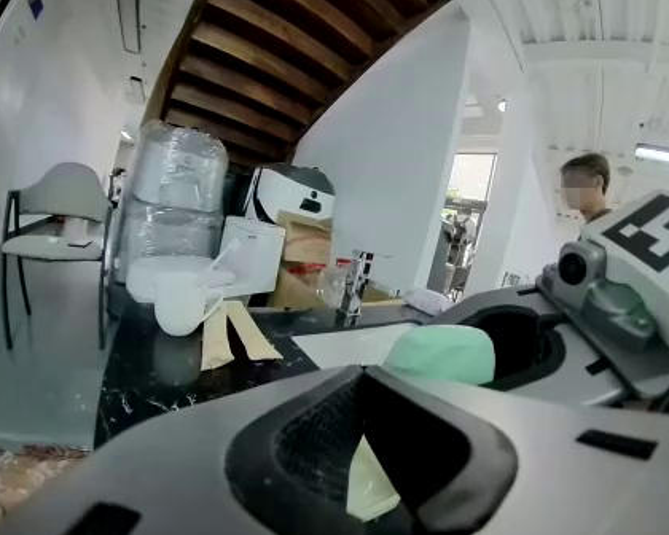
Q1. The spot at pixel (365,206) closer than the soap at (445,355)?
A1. No

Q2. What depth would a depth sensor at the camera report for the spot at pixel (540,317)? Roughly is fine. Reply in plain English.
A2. The spot at pixel (540,317) sits 0.1 m from the camera.

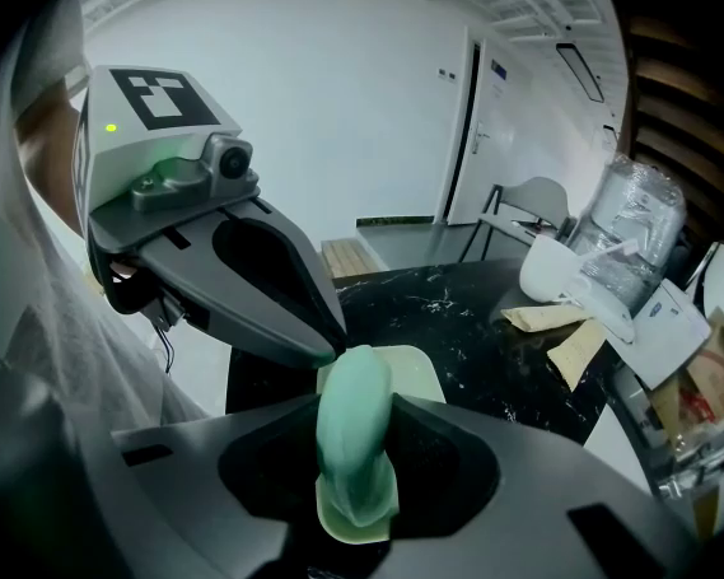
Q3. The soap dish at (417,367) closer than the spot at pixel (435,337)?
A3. Yes

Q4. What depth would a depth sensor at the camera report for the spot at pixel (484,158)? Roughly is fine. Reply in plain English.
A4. The spot at pixel (484,158) sits 1.7 m from the camera.

